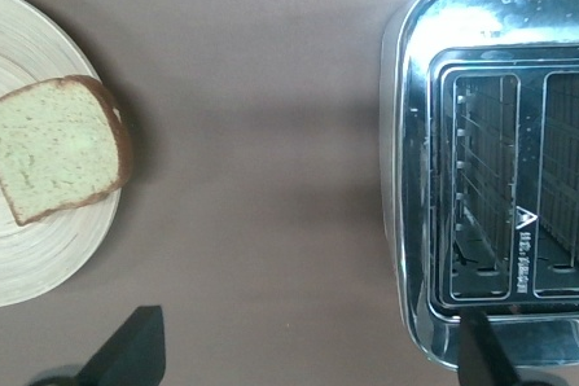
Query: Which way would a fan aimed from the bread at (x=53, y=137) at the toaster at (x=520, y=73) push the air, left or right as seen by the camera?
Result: right
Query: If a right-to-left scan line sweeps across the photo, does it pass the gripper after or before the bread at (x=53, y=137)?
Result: before
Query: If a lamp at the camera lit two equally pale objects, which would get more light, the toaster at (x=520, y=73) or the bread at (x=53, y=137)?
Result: the toaster
